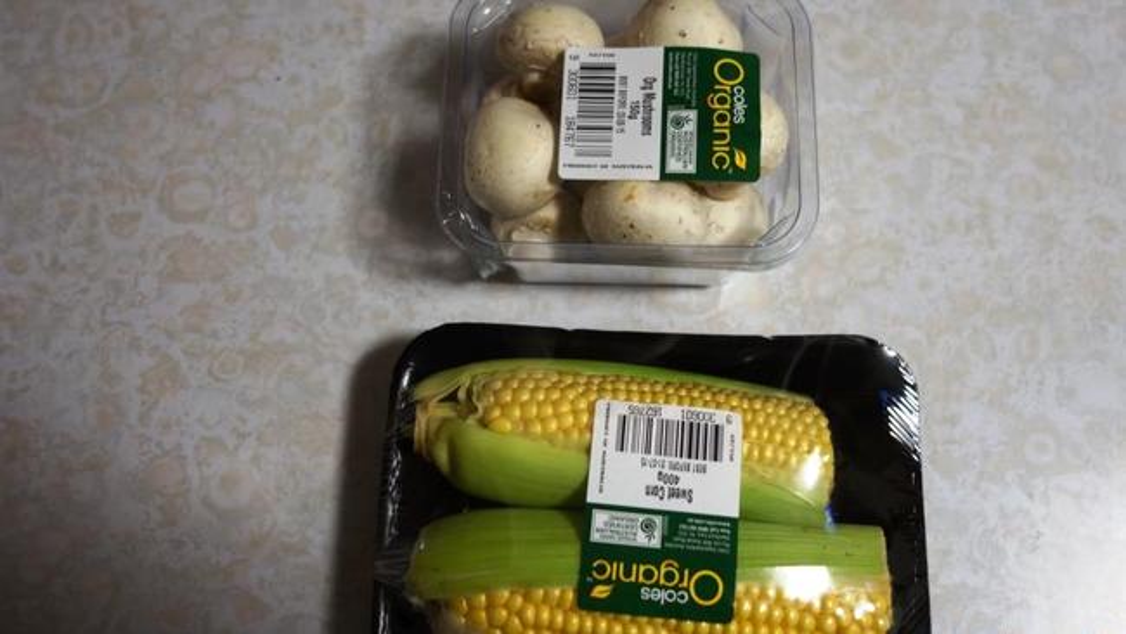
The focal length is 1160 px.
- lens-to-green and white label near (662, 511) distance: 446 mm.
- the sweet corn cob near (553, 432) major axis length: 161 mm.
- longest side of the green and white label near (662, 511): 81 mm.
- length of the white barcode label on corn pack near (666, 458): 58 mm.
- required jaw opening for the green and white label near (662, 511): 57 mm.
